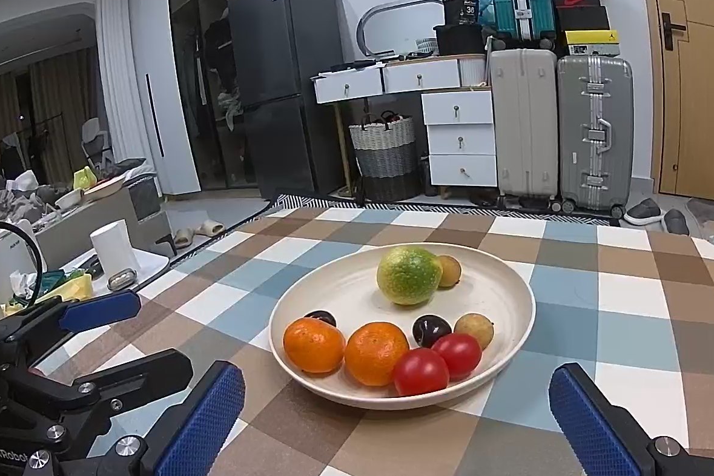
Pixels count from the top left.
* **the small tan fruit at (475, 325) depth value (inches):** 9.4
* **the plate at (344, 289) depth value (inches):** 13.3
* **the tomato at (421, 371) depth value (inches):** 7.8
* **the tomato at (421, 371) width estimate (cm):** 3.1
